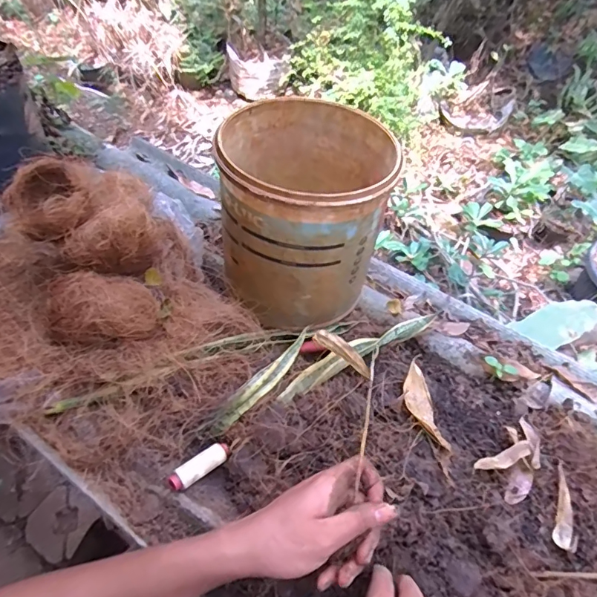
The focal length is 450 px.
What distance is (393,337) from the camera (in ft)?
1.665

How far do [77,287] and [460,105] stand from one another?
233.2 cm

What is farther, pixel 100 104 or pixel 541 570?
pixel 100 104

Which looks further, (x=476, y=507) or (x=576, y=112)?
(x=576, y=112)

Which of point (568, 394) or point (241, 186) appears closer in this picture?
point (241, 186)

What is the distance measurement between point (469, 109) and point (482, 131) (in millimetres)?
150

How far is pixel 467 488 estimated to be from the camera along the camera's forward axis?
42.2cm

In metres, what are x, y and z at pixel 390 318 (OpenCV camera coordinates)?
(0.112, 0.025, 0.545)

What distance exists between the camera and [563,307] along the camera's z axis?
1407mm

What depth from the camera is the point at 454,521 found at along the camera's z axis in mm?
399

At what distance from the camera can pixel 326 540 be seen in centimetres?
32.0

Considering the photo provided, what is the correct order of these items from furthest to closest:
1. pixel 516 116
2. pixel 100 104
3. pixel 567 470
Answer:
pixel 100 104 → pixel 516 116 → pixel 567 470

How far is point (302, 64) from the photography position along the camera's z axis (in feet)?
6.821

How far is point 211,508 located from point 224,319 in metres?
0.187

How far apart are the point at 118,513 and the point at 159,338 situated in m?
0.170

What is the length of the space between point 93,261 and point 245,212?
0.549ft

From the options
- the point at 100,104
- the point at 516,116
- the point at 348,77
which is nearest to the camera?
the point at 348,77

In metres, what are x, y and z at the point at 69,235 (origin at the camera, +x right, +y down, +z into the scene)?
(-0.221, -0.061, 0.435)

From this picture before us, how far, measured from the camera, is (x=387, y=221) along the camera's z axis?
1.902 metres

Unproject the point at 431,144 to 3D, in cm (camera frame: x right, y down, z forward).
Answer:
(65.1, -75.2, 219.8)

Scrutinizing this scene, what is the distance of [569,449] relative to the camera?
433 millimetres

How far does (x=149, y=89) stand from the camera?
231.2 centimetres

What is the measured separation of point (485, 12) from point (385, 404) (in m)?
2.614
